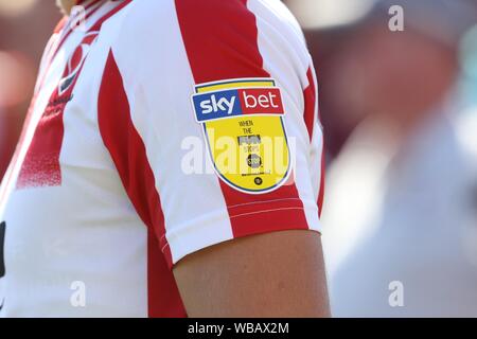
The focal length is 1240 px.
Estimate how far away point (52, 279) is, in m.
0.95
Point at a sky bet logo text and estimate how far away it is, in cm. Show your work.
Pixel: (237, 103)
Endpoints: (194, 106), (281, 100)
Size in the image = √((281 − 194)² + (106 − 100)²) = 87 px
True size ≈ 6.1 cm
Depth = focal length × true size / size in the image = 1240 × 6.1 / 87 = 86.9 cm
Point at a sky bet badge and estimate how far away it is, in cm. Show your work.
Pixel: (245, 132)
Endpoints: (225, 82), (268, 191)
Size in the image = √((268 − 225)² + (191 − 82)²) = 117 px
True size ≈ 8.2 cm
Depth = focal length × true size / size in the image = 1240 × 8.2 / 117 = 86.9 cm
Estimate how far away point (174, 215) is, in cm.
86.7
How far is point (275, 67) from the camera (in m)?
0.90
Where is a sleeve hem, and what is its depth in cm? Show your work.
Pixel: (241, 228)
Endpoints: (162, 245), (317, 211)
Size in the image = √((317 − 162)² + (245 − 211)²) = 159 px
True size ≈ 11.0 cm
Depth = focal length × true size / size in the image = 1240 × 11.0 / 159 = 85.8 cm
